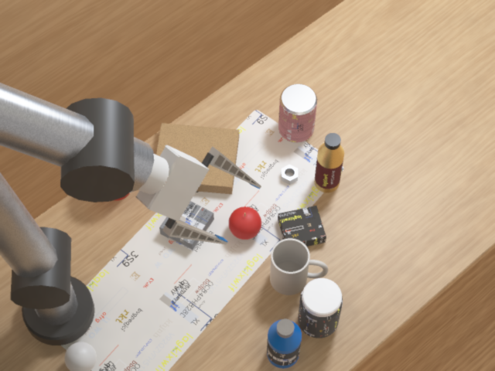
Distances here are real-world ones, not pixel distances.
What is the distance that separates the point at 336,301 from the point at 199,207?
350 millimetres

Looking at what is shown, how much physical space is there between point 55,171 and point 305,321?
0.988 meters

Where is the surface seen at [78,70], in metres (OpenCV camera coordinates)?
(-0.389, -0.264, 2.297)

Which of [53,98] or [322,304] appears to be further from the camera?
[53,98]

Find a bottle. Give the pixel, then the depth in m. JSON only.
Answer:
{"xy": [329, 164], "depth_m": 1.886}

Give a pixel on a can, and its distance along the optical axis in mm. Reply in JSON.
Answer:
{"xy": [297, 113], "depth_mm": 1945}

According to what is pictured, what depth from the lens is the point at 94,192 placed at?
135.0 centimetres

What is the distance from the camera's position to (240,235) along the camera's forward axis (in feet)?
6.208

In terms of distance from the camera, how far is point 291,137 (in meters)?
2.019

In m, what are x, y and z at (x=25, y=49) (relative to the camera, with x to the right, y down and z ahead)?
(-0.469, -0.289, 2.113)

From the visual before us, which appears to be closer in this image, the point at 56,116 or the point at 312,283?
the point at 56,116

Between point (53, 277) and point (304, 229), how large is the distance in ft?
1.689

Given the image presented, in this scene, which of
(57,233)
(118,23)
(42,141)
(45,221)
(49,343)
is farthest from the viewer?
(118,23)

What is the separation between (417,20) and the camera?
219.9 cm

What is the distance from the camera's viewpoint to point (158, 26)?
7.870 feet

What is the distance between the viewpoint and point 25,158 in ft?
7.861

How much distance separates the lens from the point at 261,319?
184.7 cm

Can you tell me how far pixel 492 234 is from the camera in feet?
6.352

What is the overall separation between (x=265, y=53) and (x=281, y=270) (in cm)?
120.8
